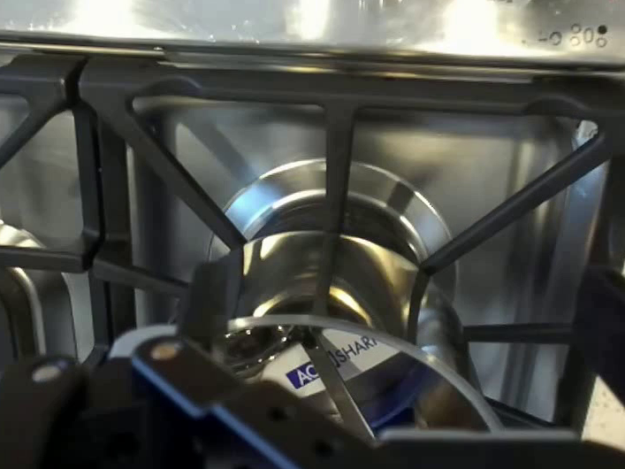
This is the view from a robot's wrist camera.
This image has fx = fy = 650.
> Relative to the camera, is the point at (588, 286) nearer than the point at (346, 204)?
yes
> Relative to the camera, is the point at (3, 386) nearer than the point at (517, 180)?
yes
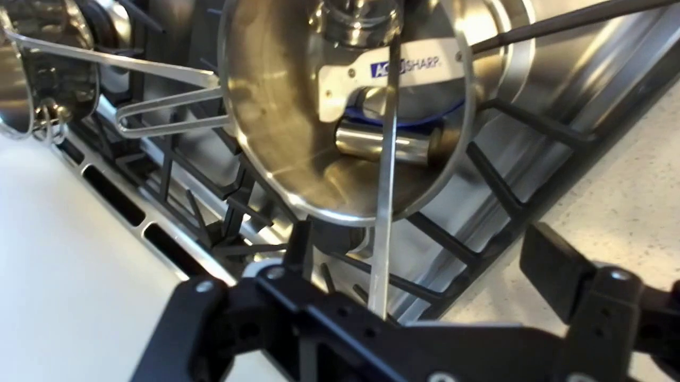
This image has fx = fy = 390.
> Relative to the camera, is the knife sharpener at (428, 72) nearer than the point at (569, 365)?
no
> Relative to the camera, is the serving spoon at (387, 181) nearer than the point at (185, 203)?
yes
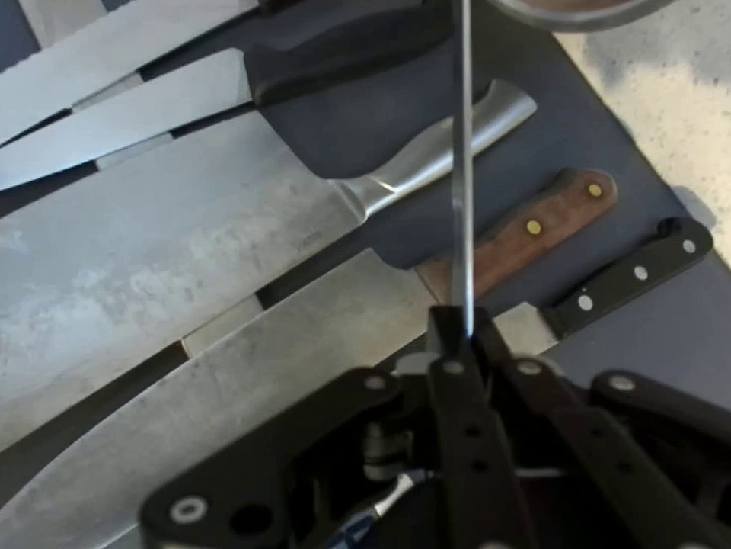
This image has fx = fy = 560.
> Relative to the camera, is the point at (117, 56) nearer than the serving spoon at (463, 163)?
no
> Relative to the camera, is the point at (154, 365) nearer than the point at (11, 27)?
yes
